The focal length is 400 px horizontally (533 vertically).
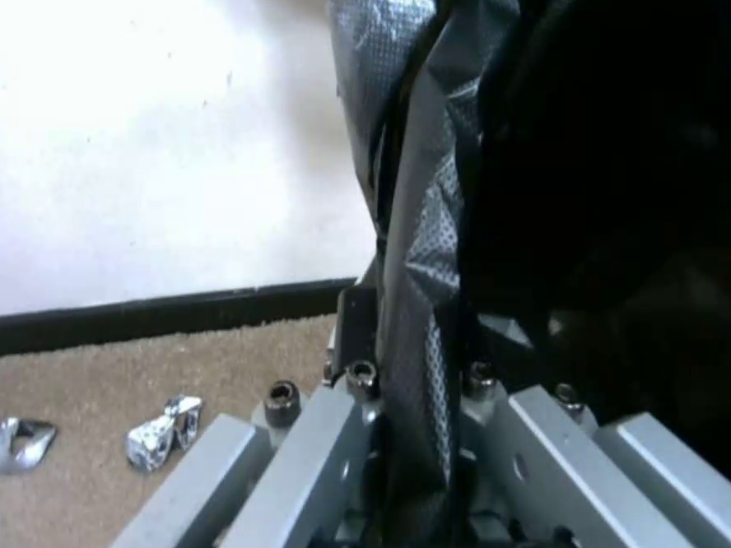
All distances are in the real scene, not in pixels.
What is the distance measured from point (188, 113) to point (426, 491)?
410 mm

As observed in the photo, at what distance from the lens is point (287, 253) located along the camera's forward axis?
563 mm

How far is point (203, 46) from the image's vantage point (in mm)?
381

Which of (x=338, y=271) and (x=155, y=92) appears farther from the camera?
(x=338, y=271)

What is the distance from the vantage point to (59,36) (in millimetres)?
347

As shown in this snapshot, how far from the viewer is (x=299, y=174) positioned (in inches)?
19.36

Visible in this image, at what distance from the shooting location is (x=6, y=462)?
45.8 centimetres

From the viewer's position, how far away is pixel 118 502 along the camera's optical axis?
45.6 cm

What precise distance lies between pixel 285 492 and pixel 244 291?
542 mm

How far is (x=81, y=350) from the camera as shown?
1.791ft

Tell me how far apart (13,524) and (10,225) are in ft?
0.809

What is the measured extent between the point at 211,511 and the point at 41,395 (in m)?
0.590

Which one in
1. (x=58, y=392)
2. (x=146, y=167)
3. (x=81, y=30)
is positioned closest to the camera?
(x=81, y=30)

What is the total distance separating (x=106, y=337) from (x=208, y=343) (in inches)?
5.36

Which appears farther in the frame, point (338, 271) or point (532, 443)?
point (338, 271)

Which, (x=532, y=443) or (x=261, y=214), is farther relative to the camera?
(x=261, y=214)

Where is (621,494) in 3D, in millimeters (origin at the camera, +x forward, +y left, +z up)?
(67, -43, -28)

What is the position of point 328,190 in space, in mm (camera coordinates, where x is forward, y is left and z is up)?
(515, 48, 80)

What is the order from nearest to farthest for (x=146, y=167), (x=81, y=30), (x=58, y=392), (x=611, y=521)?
(x=611, y=521)
(x=81, y=30)
(x=146, y=167)
(x=58, y=392)

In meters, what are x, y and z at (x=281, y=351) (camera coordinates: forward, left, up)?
(0.598, 0.125, -0.087)

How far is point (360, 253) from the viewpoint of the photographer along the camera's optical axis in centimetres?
60.0

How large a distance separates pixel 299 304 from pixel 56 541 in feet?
1.168

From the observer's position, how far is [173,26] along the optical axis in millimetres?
364
